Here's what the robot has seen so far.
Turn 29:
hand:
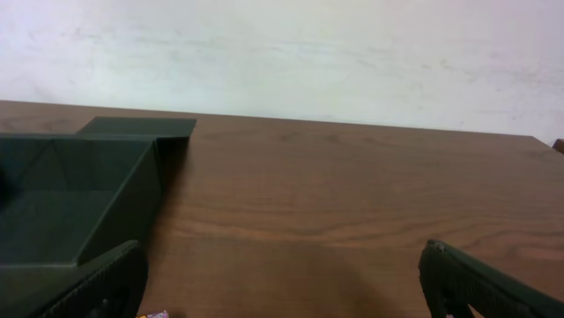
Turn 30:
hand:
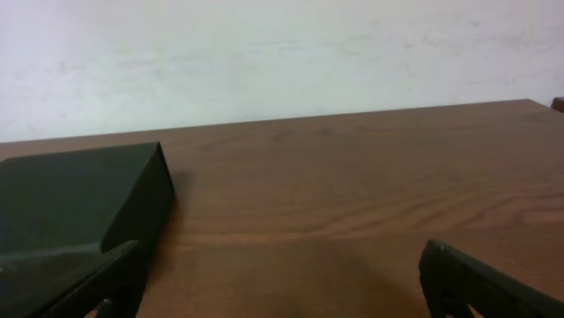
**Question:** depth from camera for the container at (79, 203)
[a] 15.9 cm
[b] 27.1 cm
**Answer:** [b]

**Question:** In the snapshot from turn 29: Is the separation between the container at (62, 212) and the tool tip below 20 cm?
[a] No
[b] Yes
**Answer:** [a]

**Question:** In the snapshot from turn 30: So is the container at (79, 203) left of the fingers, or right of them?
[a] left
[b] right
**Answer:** [a]

